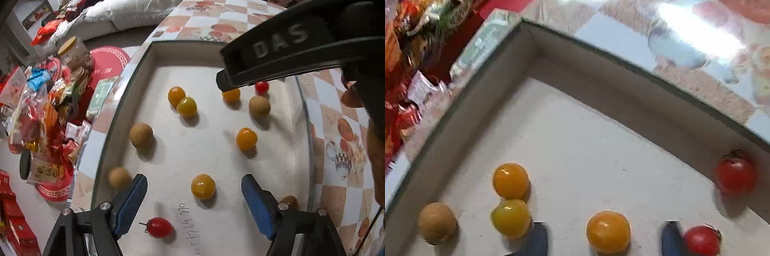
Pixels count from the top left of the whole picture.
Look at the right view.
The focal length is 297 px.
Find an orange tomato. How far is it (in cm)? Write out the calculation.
Location: (608, 232)
Opposite edges: (585, 233), (630, 233)
Size in pixels = 630 - 585 = 45 px
Real size ~ 2.2 cm
Distance = focal length * real size / size in pixels = 297 * 2.2 / 45 = 14.5 cm
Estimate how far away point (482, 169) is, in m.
0.184
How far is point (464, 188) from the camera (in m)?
0.184
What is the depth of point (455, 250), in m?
0.172
